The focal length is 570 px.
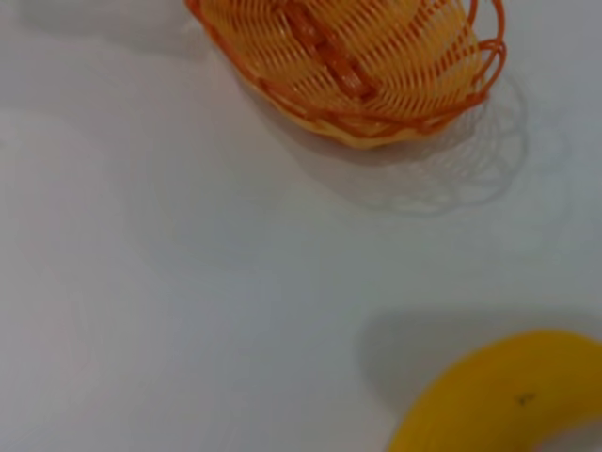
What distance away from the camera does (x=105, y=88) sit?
287 millimetres

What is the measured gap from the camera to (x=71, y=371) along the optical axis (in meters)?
0.219

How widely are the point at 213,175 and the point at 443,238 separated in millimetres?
107

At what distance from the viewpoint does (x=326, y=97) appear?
27.7 centimetres

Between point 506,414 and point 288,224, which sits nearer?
point 506,414

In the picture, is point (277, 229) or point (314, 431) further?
point (277, 229)

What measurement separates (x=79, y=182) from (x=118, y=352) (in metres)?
0.085

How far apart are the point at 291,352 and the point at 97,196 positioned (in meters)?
0.114

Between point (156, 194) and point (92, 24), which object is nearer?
point (156, 194)

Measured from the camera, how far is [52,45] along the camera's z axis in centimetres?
30.2

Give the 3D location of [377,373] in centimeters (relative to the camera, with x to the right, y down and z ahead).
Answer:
(2.7, 5.5, 21.7)

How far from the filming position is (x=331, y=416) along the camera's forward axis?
8.24 inches

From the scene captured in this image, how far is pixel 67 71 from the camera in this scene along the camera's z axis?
294 mm

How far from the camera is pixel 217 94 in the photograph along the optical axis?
285mm

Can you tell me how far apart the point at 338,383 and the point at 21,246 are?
0.480 feet

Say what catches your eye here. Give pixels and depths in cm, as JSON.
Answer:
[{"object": "basket", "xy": [357, 56], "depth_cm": 28.9}, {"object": "banana", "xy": [499, 396], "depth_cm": 19.6}]

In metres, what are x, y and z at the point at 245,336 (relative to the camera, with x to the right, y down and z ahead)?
(-0.024, 0.043, 0.224)

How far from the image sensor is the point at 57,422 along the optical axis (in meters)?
0.210
